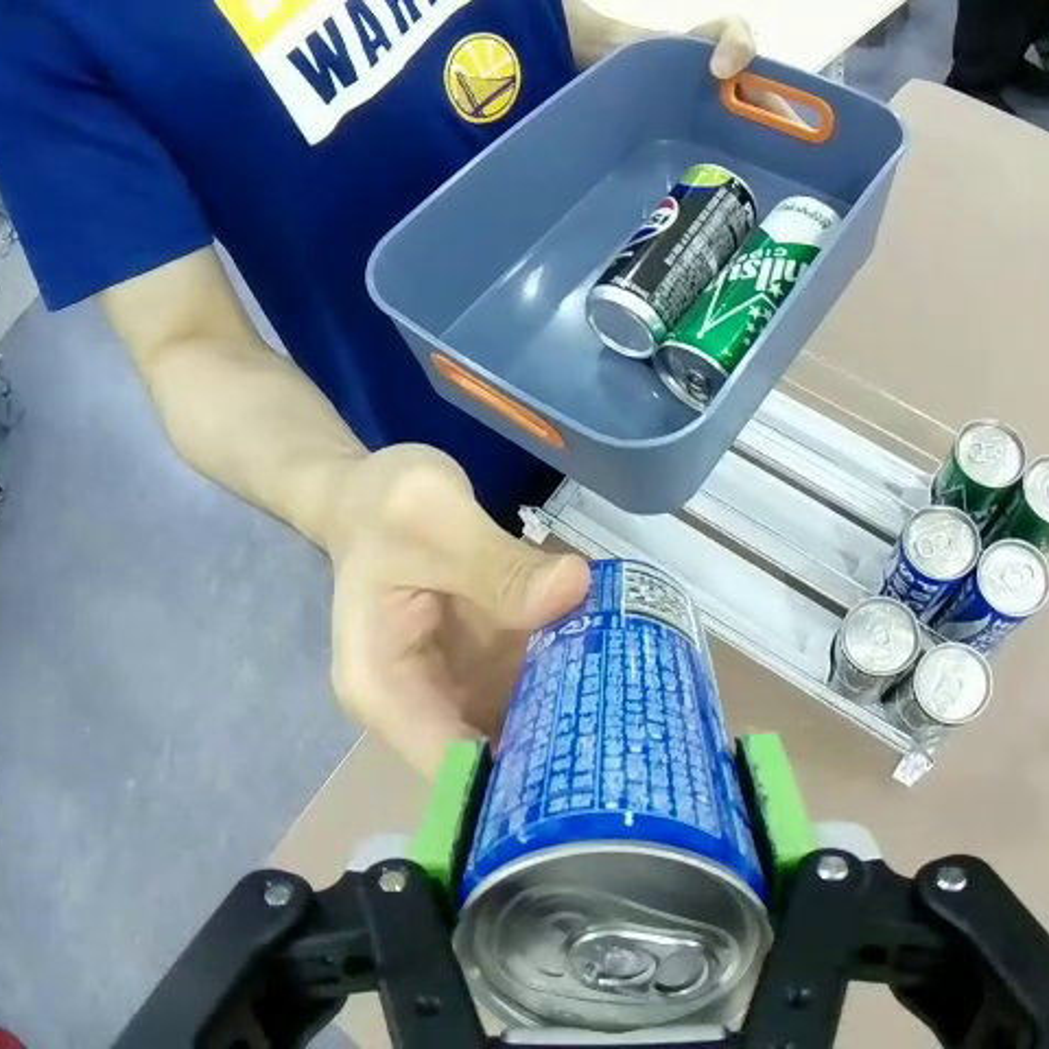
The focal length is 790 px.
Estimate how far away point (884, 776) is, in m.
0.557
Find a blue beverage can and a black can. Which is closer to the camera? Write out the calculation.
Blue beverage can: pixel (1004, 591), depth ≈ 45.4 cm
Black can: pixel (698, 224), depth ≈ 40.1 cm
Comparison: 40.1 < 45.4
Closer to the camera: black can
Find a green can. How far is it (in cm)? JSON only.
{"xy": [709, 344], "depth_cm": 37.1}
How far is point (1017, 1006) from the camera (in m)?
0.074
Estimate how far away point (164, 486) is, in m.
1.868
